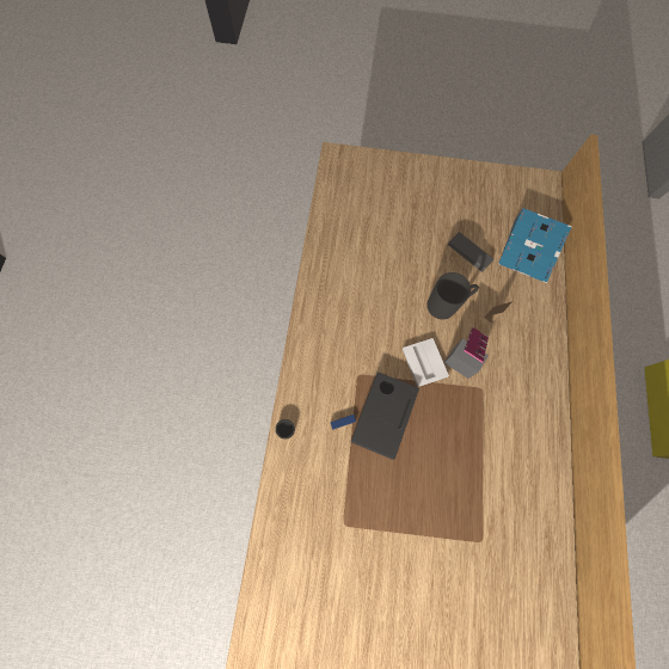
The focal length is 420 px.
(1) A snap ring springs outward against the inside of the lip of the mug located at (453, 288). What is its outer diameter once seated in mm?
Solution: 89 mm
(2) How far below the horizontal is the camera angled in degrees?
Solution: 72°
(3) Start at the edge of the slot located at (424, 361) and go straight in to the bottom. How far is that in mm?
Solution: 11 mm
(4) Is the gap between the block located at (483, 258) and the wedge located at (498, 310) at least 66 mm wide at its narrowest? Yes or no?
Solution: Yes
